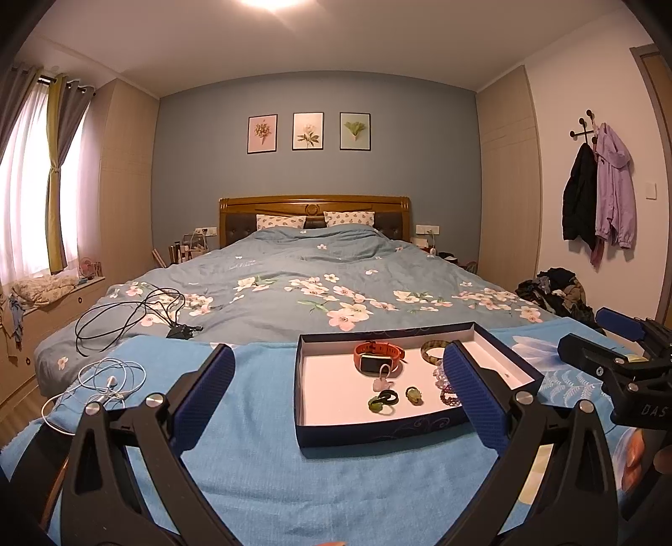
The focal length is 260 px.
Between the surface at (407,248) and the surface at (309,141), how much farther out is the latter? 0.31 meters
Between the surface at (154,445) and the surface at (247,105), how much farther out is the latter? 2.07 meters
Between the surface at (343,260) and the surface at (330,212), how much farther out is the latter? 0.71 meters
